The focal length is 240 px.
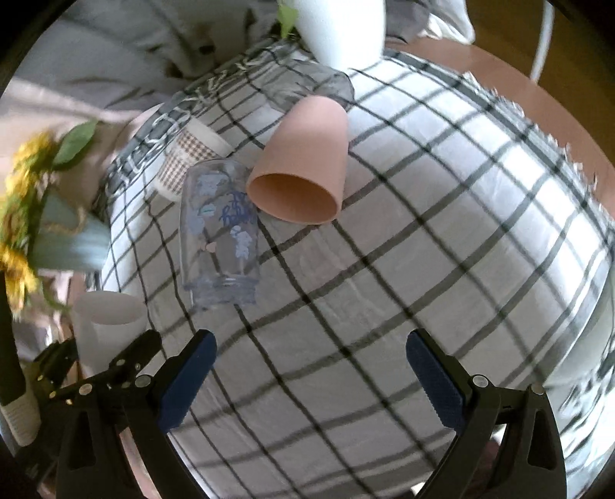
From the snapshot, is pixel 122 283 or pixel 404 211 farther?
pixel 122 283

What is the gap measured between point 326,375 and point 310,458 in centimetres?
8.4

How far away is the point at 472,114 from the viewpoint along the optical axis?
186 millimetres

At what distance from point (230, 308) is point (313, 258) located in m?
0.09

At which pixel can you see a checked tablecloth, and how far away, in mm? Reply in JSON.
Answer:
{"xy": [442, 238], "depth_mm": 172}

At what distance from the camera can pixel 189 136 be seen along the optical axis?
0.678 feet

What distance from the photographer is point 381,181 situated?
19.9cm

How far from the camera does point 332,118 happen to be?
17.1 cm

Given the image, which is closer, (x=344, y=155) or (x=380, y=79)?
(x=344, y=155)

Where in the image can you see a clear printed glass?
(219, 230)

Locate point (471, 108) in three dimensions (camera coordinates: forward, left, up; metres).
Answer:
(0.188, -0.193, 0.186)

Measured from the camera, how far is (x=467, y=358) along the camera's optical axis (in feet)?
0.47

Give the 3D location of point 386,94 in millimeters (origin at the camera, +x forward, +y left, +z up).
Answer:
(223, -93, 206)

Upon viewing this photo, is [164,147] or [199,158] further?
[164,147]

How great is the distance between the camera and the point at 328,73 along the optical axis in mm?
187

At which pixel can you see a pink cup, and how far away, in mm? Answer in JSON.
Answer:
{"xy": [303, 169], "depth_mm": 144}

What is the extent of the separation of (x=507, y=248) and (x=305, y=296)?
18.2 cm

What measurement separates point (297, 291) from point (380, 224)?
8.9 centimetres

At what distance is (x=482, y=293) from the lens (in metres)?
0.15

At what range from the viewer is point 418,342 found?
0.09m
